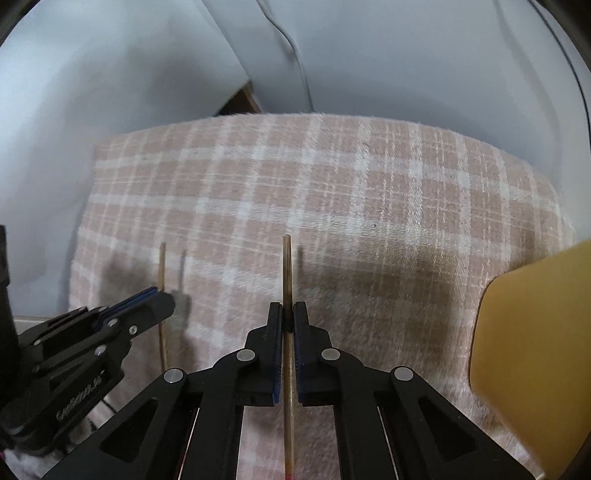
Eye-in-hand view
What's the distance to the spot at (199, 367) from the camera position?
Options: 0.230 m | 0.090 m | 0.144 m
0.144 m
Need depth of the spot at (376, 222) from the camera.
Options: 0.290 m | 0.140 m
0.140 m
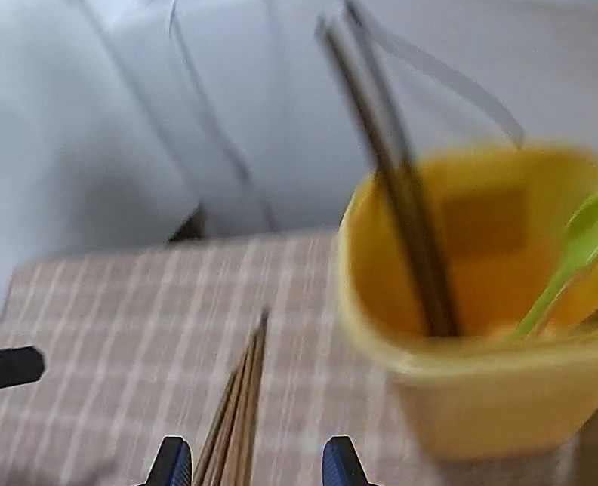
What's the distance to the spot at (301, 395) from the camera position?
Options: 0.300 m | 0.656 m | 0.969 m | 0.444 m
0.300 m
Need depth of the spot at (219, 381) from the camera.
Options: 0.324 m | 0.550 m
0.324 m
